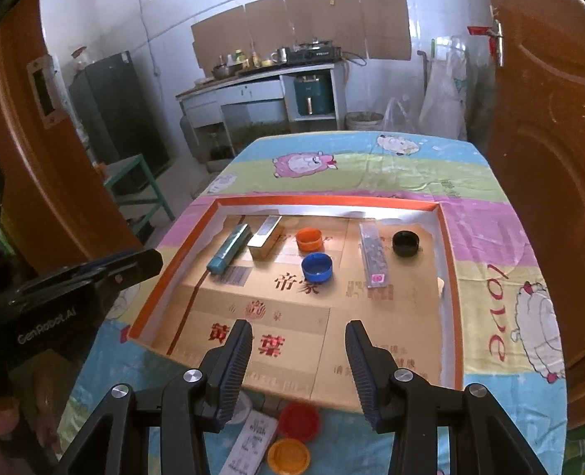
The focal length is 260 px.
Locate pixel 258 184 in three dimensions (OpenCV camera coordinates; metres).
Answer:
(-0.058, -0.090, 0.430)

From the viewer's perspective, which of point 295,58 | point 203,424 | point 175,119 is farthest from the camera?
point 175,119

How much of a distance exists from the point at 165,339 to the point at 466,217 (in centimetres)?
39.4

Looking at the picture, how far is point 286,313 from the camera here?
0.228 m

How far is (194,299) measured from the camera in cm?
25.9

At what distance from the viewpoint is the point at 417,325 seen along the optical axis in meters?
0.194

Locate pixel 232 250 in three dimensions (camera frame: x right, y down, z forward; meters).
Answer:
(-0.070, 0.014, 0.294)

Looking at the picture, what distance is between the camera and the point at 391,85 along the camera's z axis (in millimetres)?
1561

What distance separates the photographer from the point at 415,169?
38.9 centimetres

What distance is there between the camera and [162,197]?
5.130 feet

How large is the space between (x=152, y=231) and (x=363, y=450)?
6.040ft

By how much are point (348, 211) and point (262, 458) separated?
0.275 metres

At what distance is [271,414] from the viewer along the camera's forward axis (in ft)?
0.539

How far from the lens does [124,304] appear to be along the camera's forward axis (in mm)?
279

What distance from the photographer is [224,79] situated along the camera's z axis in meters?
1.481

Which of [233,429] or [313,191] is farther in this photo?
[313,191]

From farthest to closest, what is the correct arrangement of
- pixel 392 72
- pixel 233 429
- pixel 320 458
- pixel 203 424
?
1. pixel 392 72
2. pixel 233 429
3. pixel 320 458
4. pixel 203 424

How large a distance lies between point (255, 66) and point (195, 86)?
1.559ft

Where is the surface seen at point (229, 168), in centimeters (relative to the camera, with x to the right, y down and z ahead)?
(-13.2, -14.7, 51.5)

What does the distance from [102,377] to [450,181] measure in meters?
0.559

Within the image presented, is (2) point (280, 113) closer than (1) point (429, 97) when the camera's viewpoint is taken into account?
No

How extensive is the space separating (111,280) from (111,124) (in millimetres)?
2578

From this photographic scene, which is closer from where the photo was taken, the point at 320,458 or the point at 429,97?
the point at 320,458
